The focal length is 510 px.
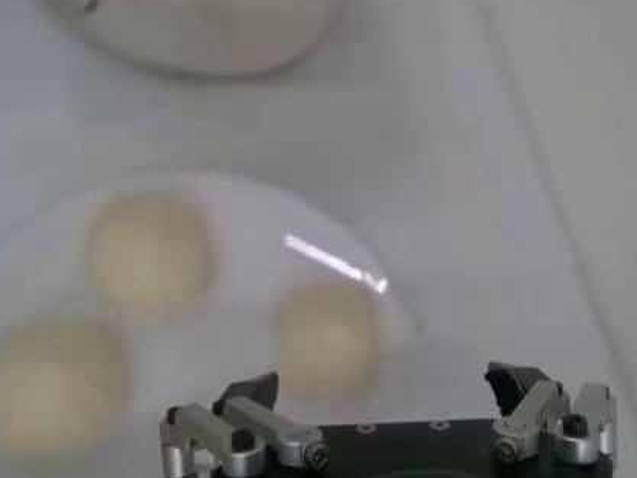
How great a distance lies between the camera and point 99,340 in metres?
0.344

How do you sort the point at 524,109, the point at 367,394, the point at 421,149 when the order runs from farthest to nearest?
the point at 524,109, the point at 421,149, the point at 367,394

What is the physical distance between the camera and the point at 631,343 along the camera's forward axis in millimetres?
480

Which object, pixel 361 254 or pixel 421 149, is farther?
pixel 421 149

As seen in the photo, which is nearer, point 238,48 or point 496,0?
point 238,48

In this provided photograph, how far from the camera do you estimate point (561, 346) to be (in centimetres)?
46.5

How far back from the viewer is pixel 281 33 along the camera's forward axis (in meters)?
0.493

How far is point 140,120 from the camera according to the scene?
420mm

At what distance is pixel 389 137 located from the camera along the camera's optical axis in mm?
495

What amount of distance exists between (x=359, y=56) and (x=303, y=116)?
10.6 cm

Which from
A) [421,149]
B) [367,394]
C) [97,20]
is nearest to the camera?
[367,394]

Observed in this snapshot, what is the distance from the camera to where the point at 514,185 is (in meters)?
0.524

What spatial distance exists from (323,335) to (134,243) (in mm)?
153

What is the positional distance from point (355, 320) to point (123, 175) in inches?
8.25

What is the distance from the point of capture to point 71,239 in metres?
0.357

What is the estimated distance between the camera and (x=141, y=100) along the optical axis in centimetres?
42.7

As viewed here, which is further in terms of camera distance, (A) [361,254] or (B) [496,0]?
(B) [496,0]

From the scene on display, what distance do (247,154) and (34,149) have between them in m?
0.156

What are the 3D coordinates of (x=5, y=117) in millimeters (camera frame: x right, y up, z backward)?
(-227, 88, -389)

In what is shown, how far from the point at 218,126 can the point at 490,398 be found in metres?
0.329

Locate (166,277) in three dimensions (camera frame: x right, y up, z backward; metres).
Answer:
(-0.108, -0.028, -0.372)

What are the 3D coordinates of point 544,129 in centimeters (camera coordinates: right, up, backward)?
(25.7, 12.4, -56.1)

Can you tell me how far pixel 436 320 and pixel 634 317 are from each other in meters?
0.219
